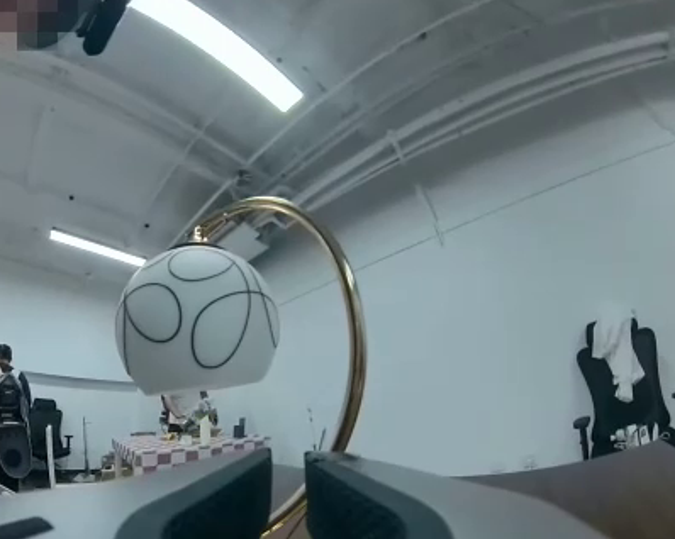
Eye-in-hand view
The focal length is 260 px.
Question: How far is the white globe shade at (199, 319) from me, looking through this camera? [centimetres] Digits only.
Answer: 13.3

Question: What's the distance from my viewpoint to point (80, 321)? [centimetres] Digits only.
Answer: 258.5

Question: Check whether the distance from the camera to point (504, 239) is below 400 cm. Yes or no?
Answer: Yes

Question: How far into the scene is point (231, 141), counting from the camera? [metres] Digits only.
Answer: 2.491

